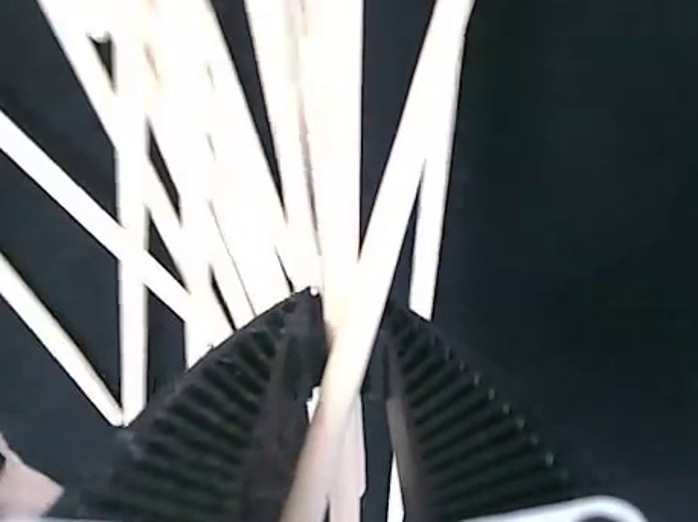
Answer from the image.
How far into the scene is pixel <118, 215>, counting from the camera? About 18.0 cm
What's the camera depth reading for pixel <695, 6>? About 15.8 cm
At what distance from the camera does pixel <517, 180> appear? About 17.8 cm
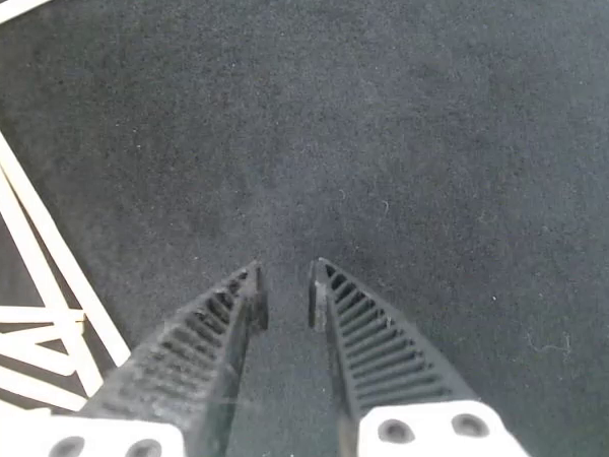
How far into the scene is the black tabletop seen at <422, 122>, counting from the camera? About 19.5 cm
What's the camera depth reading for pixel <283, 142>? About 18.6 cm
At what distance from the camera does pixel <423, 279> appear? About 18.6 cm
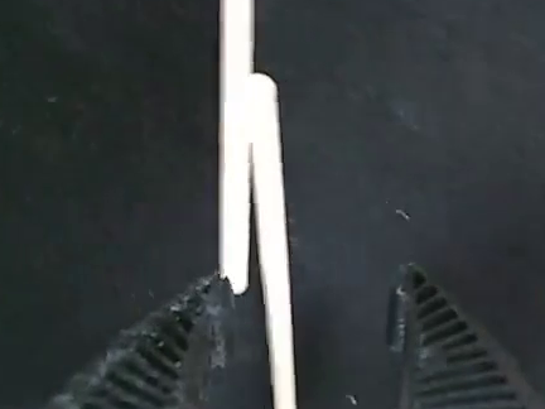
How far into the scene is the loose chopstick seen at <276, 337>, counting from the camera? About 15.9 cm
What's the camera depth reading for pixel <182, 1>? About 13.5 cm
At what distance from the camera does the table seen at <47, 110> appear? About 14.1 cm
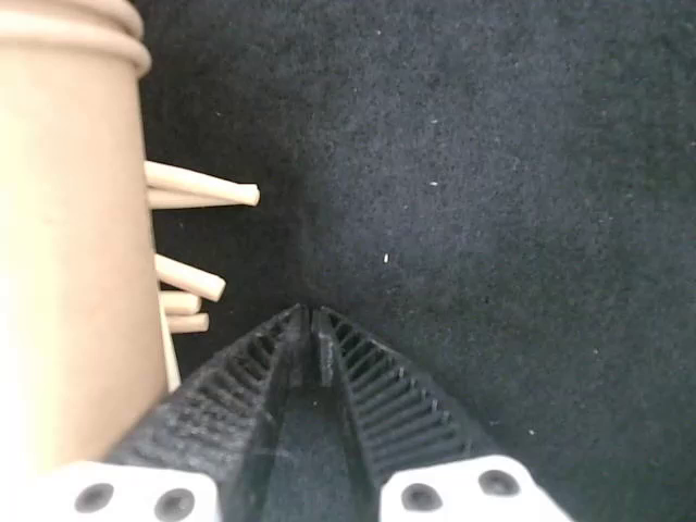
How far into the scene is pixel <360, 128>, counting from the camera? About 14.3 cm
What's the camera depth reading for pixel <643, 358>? About 14.8 cm
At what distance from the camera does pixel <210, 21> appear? About 14.0 cm
